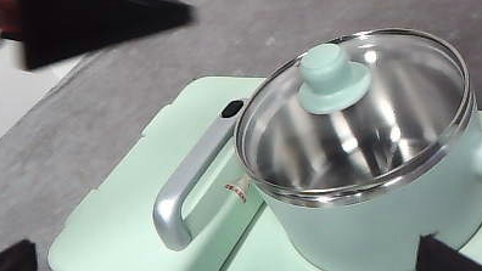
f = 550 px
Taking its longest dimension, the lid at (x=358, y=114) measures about 6.0 inches.
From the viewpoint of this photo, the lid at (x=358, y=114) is 13.3 inches away.
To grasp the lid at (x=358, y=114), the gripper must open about 3.9 inches.
